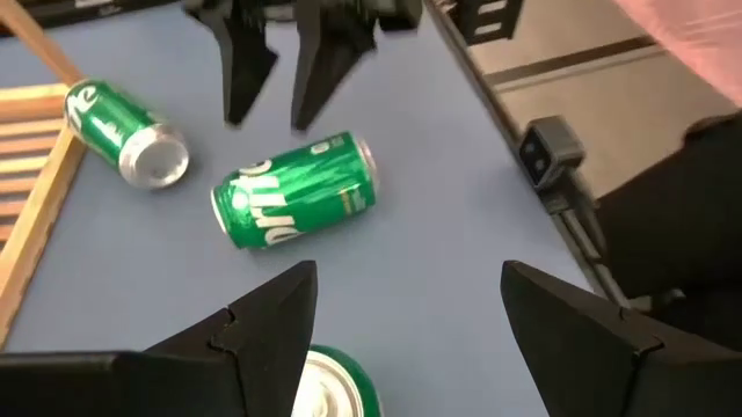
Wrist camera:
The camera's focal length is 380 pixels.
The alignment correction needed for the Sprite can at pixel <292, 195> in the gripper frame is 7 cm to the left and 3 cm down.
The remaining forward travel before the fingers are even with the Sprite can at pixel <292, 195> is 17 cm.
